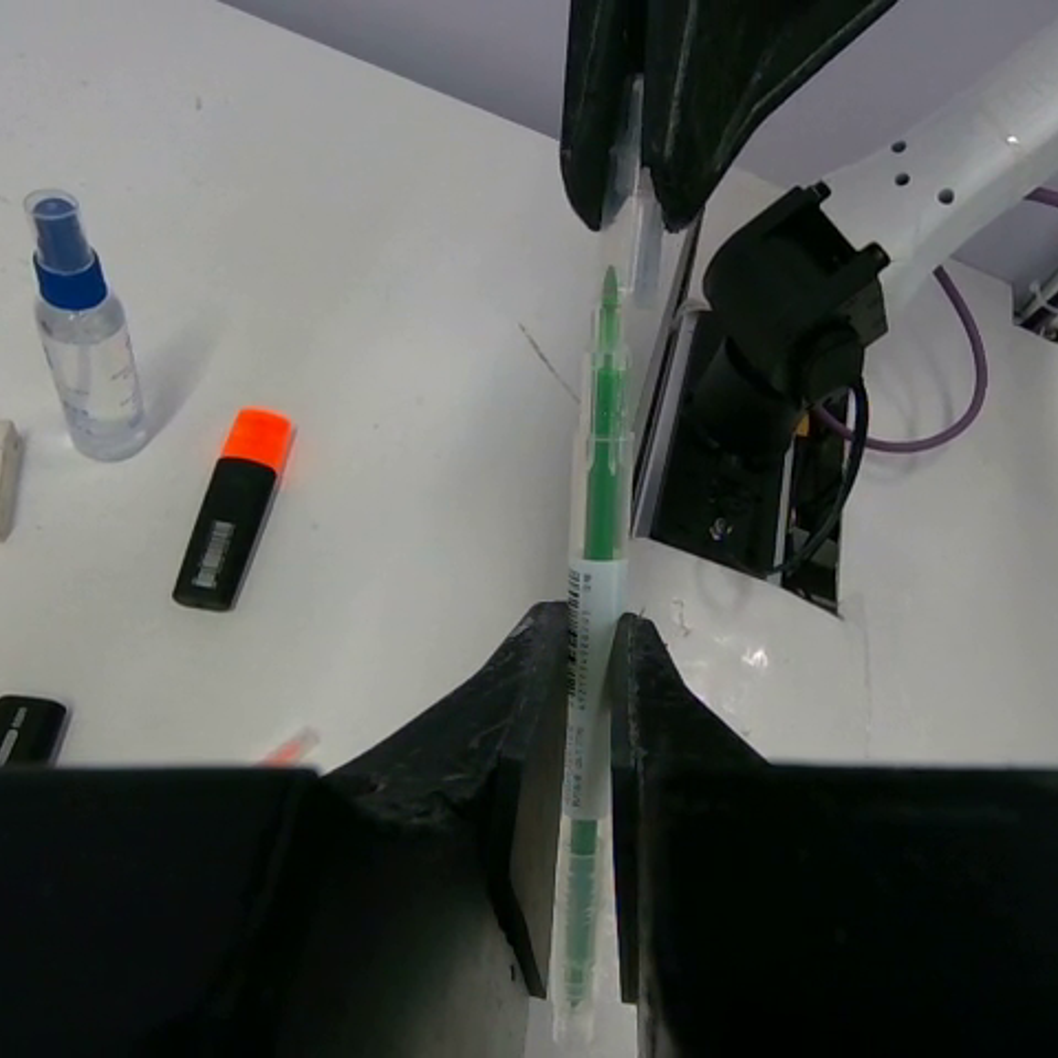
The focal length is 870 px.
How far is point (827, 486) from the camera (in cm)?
52.9
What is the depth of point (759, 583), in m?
0.472
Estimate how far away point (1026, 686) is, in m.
0.500
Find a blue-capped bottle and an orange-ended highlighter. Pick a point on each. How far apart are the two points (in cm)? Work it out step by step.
Blue-capped bottle: pixel (80, 314), depth ≈ 33.3 cm
Orange-ended highlighter: pixel (241, 490), depth ≈ 39.4 cm
Gap in the image plane ≈ 7.4 cm
Depth gap = 39.4 - 33.3 = 6.1 cm
Total distance = √(gap in the image plane² + depth gap²) = √(7.4² + 6.1²) = 9.6 cm
